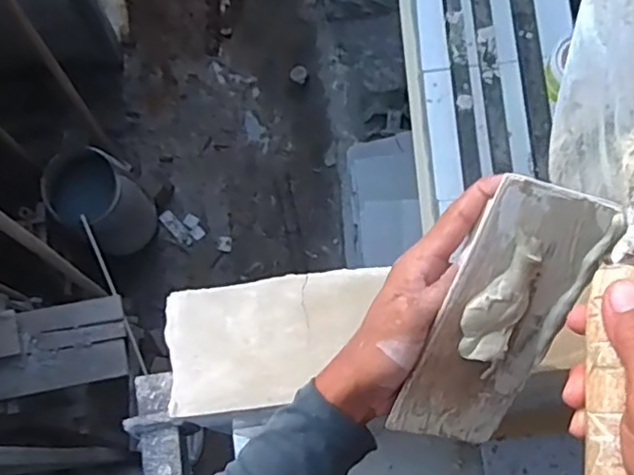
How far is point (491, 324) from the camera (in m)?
0.376
